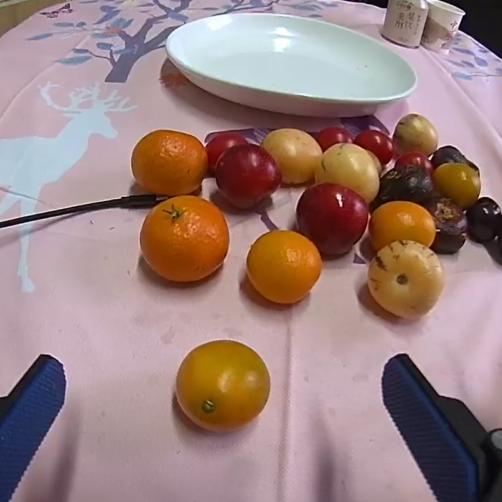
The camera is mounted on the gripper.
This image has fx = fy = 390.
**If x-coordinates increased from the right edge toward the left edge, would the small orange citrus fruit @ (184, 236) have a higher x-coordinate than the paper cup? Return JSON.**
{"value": "yes"}

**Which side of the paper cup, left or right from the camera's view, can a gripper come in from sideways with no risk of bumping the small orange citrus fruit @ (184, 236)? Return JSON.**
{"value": "right"}

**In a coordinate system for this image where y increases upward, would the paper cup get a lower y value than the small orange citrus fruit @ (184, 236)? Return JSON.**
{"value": "no"}

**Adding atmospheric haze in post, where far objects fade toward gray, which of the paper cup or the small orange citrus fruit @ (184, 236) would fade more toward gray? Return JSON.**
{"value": "the paper cup"}

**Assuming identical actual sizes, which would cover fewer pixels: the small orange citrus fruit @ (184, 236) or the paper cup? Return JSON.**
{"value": "the paper cup"}

